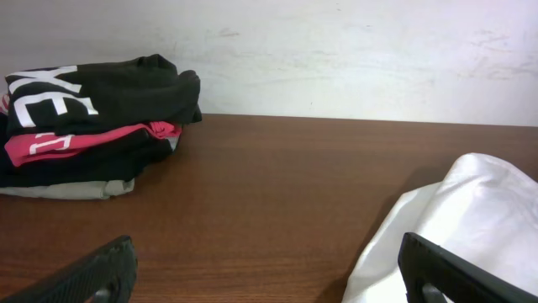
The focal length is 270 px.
(1) what sideways move puts the gripper in line with the cloth near [97, 189]?
A: 219 mm to the left
B: 219 mm to the right
Solution: A: 219 mm to the left
(2) How far forward of the tool tip is the cloth near [97, 189], along the tool axis?
A: 216 mm
B: 350 mm
Solution: A: 216 mm
